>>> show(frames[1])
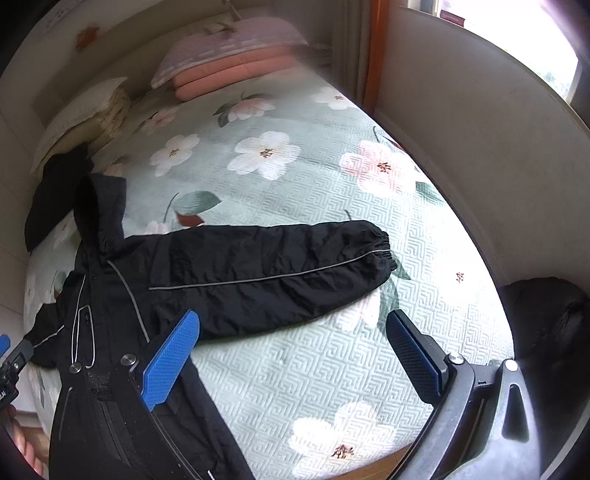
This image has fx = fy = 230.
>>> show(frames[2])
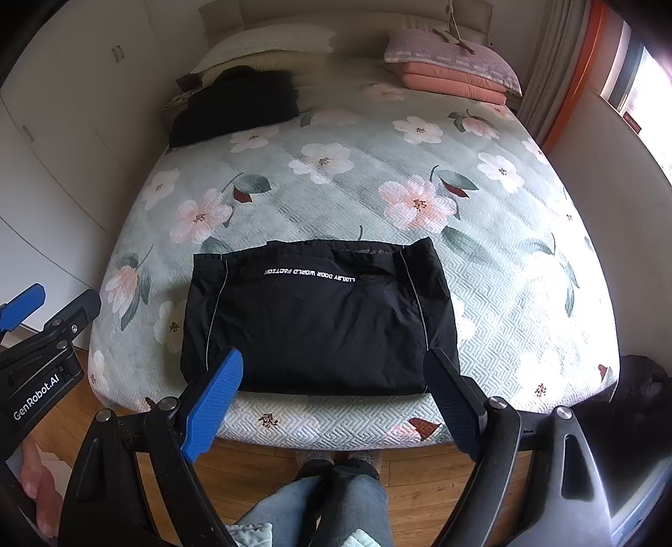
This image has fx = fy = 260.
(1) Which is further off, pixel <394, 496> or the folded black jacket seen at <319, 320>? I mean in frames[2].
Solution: Pixel <394, 496>.
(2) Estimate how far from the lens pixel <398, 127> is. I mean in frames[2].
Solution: ~73.7 centimetres.
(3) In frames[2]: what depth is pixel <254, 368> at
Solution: ~37.7 centimetres.
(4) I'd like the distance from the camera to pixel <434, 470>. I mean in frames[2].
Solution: ~76.8 centimetres.
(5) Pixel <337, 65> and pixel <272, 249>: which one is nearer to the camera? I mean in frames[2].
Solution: Pixel <272, 249>.
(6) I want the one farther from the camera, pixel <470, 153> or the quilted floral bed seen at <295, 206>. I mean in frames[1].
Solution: Pixel <470, 153>.
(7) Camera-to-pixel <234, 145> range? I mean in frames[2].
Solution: ~75.7 centimetres.
